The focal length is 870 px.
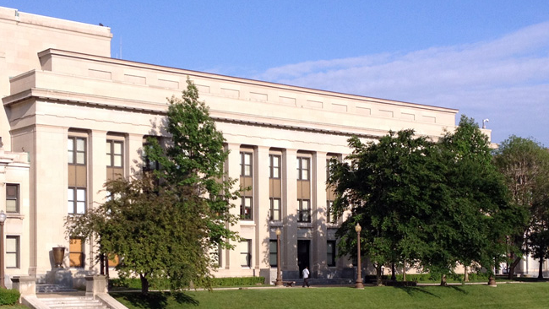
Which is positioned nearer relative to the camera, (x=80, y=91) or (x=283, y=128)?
(x=80, y=91)

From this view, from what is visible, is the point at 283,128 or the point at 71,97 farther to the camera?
the point at 283,128

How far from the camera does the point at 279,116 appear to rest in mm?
77829

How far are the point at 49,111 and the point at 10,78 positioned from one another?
18.9ft

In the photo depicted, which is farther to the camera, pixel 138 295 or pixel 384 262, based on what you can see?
pixel 384 262

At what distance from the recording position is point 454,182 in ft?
230

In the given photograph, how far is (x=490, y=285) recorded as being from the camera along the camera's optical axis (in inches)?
2885

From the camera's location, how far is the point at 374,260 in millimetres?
66804

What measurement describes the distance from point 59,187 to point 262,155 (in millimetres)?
20073

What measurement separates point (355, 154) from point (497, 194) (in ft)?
41.1

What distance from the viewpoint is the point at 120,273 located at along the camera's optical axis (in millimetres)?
49495

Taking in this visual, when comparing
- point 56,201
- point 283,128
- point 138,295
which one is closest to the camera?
point 138,295

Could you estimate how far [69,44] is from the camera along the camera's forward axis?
236 ft

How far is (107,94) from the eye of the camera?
6652 cm

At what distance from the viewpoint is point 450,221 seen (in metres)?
67.7

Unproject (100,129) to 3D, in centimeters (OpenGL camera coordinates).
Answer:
(-1324, 189, -6563)

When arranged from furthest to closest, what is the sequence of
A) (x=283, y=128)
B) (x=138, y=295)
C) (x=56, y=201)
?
(x=283, y=128) → (x=56, y=201) → (x=138, y=295)

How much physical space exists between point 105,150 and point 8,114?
783cm

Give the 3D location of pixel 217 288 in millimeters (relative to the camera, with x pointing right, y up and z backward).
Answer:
(-4223, -9915, -63784)

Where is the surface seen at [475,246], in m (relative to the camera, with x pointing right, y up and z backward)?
(15.71, -7.16, -67.87)

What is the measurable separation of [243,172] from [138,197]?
26.0 m

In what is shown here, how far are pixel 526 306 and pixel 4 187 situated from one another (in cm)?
4136

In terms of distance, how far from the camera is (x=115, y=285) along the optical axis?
59571 millimetres
